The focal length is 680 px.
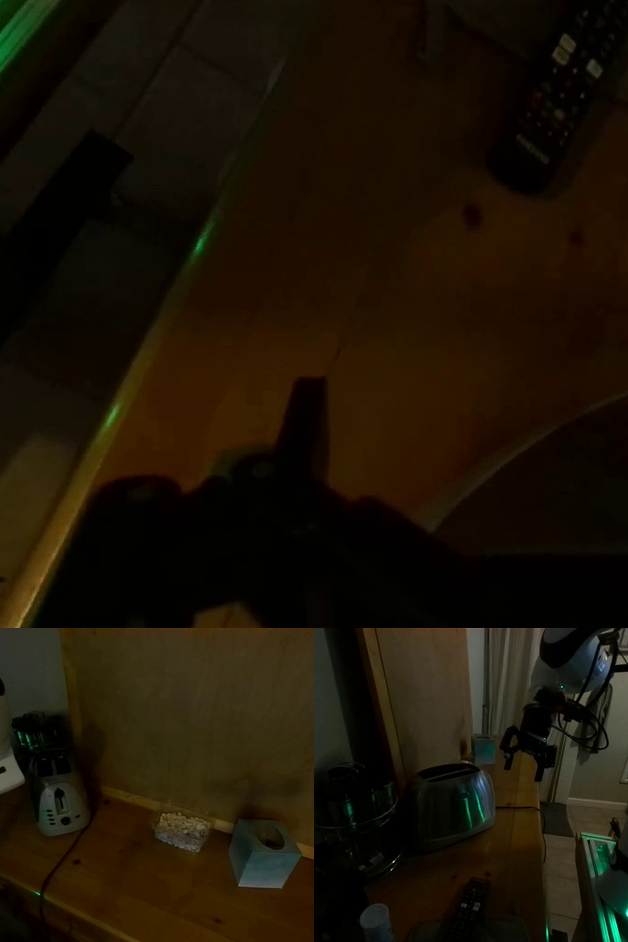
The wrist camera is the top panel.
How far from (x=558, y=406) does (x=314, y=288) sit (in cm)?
16.4

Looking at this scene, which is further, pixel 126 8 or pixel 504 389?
pixel 126 8

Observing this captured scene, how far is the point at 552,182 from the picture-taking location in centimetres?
40.9

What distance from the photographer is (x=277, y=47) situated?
130.6 cm

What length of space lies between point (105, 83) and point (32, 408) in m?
0.551

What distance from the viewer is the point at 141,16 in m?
1.235

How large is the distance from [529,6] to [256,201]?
0.732ft

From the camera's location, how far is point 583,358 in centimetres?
39.9

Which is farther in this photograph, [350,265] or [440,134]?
[440,134]

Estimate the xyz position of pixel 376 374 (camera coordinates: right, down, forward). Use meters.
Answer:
(0.033, 0.031, 0.353)

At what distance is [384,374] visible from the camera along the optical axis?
35.5 centimetres

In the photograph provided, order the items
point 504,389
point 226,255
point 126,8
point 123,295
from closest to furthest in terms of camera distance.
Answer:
point 226,255 → point 504,389 → point 123,295 → point 126,8

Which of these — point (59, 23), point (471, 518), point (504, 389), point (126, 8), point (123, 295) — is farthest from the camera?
point (126, 8)

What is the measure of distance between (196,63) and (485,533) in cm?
113.7

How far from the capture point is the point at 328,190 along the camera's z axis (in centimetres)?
35.8

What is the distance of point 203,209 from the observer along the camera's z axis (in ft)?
3.987

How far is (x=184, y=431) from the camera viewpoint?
320mm

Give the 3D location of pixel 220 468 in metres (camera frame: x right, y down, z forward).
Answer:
(-0.043, 0.072, 0.323)

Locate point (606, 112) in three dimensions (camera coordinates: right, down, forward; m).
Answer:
(0.193, -0.133, 0.431)

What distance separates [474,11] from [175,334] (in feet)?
0.852

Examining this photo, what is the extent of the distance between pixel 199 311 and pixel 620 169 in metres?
0.289

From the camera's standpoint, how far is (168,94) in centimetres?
122.9

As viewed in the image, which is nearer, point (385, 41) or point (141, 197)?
point (385, 41)
